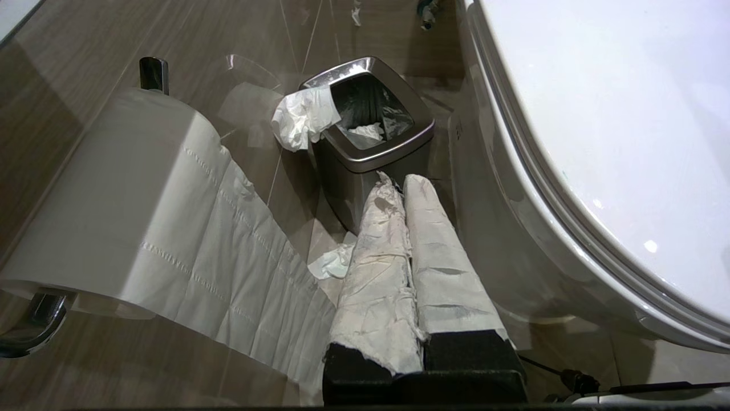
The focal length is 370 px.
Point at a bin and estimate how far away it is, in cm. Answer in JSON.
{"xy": [373, 96], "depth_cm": 70.5}
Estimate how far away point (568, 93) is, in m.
0.397
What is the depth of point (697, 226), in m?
0.321
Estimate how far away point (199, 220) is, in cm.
19.6
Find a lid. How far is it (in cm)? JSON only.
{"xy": [617, 72], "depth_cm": 40.8}
